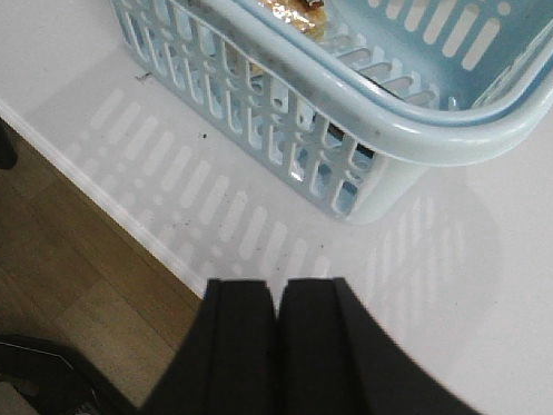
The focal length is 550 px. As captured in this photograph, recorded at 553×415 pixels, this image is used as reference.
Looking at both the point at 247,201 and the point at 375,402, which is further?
the point at 247,201

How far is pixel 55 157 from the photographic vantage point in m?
0.410

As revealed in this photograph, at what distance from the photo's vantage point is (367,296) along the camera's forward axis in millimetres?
389

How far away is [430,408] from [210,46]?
300 millimetres

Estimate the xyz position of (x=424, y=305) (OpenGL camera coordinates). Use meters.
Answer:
(0.103, -0.068, -0.391)

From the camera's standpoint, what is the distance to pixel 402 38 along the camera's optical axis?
1.502 ft

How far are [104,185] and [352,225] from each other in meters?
0.186

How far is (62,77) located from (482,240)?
35.1cm

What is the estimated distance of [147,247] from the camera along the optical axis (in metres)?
0.388

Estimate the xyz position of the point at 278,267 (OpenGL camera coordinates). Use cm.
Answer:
(0.2, -4.2, -39.1)

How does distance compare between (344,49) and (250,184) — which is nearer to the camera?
(250,184)

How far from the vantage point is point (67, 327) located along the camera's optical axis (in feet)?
3.908

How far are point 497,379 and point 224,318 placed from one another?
331mm

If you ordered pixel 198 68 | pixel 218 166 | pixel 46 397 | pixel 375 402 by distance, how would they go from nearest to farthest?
pixel 375 402, pixel 198 68, pixel 218 166, pixel 46 397

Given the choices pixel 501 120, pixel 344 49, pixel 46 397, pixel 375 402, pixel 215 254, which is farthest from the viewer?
pixel 46 397

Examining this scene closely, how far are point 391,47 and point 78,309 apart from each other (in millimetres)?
979

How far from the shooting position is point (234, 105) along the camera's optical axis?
38.4cm

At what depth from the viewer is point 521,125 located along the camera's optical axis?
0.231 meters

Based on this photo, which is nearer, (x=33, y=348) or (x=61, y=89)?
(x=61, y=89)

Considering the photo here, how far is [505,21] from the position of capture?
38.5 centimetres

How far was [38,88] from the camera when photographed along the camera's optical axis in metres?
0.431

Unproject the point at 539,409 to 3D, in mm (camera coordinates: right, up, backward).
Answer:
(170, -130, -370)

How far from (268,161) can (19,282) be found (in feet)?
3.316
